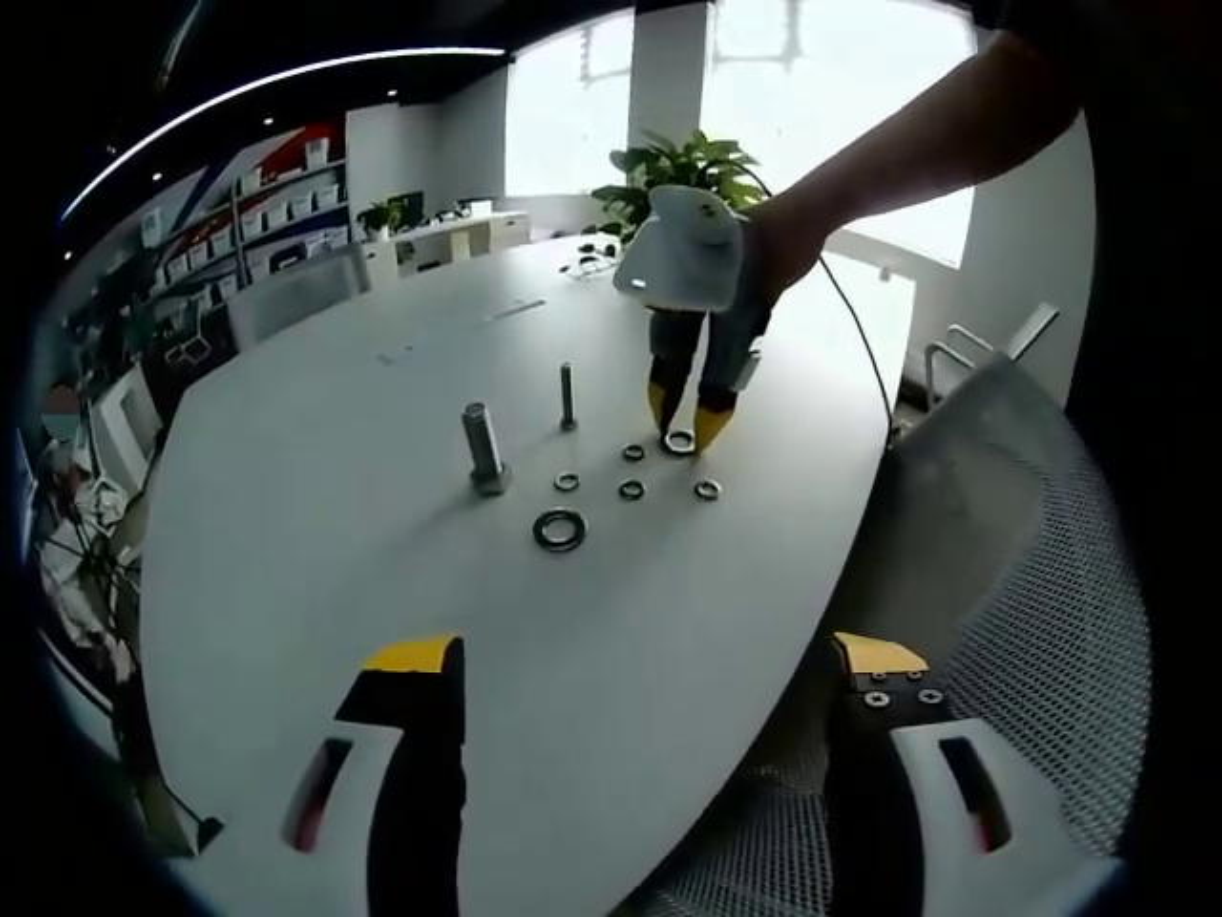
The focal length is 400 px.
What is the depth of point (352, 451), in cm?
32.4
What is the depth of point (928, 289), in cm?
153.0
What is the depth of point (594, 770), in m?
0.149
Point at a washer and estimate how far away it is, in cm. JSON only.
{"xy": [562, 514], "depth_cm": 27.6}
